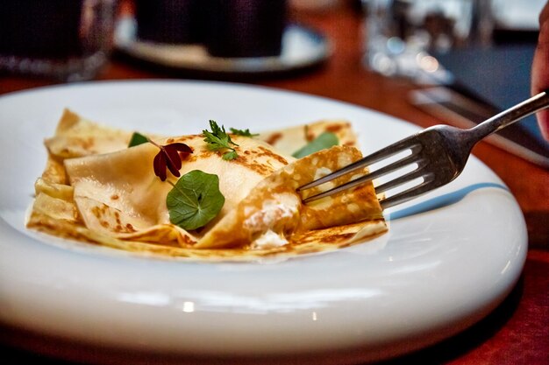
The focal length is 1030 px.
the fork tine near (366,161) or the small saucer nearer camera: The fork tine
depth reading for the red leaf garnish: 419 mm
depth reading for the crepe near (248,189): 411 mm
point (239,226) distance from the fork tine near (366,161): 58 mm
lens-to-parsley sprig near (220,141) distance: 427 mm
depth offset point (211,69) relative to point (239,226): 318 mm
3D dist the parsley sprig near (220,141) to the green herb leaf near (195,200): 36 mm
point (118,186) behind point (110,263) (depth): 103 mm
